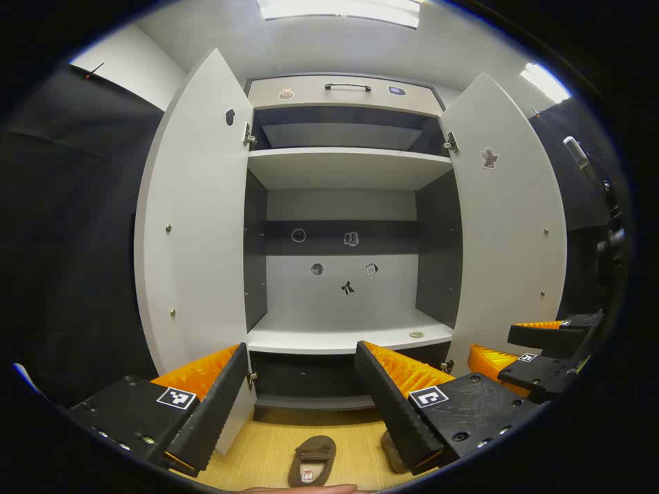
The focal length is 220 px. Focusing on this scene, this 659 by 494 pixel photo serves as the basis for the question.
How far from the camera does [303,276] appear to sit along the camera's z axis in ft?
2.12

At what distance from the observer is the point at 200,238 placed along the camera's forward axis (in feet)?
0.83

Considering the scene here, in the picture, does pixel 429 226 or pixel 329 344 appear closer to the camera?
pixel 329 344

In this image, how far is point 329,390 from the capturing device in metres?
0.50

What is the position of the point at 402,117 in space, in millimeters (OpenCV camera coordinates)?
(212, -403, 486)

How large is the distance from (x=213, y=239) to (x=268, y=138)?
48.5 cm

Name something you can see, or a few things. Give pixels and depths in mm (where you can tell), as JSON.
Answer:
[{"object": "open shoe cabinet", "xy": [344, 336], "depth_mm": 458}, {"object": "handle", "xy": [347, 86], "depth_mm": 449}, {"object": "brown slipper", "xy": [313, 460]}, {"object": "wooden floor", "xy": [268, 445]}]

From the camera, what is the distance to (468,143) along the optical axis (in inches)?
13.83

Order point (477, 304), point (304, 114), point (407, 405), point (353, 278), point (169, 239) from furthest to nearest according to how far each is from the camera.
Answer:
point (353, 278) > point (304, 114) > point (477, 304) > point (169, 239) > point (407, 405)

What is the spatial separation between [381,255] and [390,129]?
44.7cm

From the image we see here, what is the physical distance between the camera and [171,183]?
18.2 cm

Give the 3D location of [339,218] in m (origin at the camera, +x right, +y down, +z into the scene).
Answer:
(0.031, -0.099, 0.668)

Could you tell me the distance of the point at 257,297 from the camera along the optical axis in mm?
523

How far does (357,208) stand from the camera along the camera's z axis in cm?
67.6

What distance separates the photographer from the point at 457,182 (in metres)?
0.43

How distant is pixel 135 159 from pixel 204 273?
2.513 feet

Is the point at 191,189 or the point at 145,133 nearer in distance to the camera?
the point at 191,189

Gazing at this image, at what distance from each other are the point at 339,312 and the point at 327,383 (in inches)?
10.11
